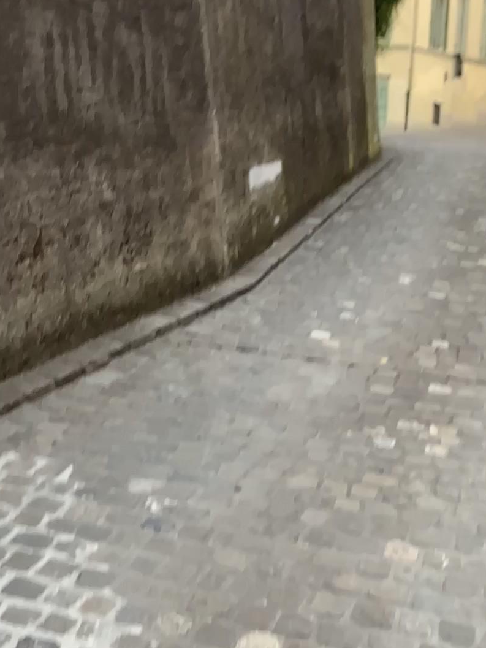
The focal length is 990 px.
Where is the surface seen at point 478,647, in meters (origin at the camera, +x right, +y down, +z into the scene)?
(0.52, 0.71, 2.21)

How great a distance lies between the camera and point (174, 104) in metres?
4.75

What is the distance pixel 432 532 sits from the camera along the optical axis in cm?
270

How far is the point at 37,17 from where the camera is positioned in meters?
3.72

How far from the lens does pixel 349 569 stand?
8.21ft

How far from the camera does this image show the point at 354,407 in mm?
3582

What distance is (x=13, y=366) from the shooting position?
3.73m

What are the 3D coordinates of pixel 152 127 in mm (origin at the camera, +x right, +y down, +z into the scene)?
(-424, -915, 4561)

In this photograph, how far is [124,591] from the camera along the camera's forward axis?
7.73 ft

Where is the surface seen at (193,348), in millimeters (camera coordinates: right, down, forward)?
(-211, 102, 4187)

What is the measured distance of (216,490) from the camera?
2.90 meters

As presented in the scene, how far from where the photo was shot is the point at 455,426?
3.44m
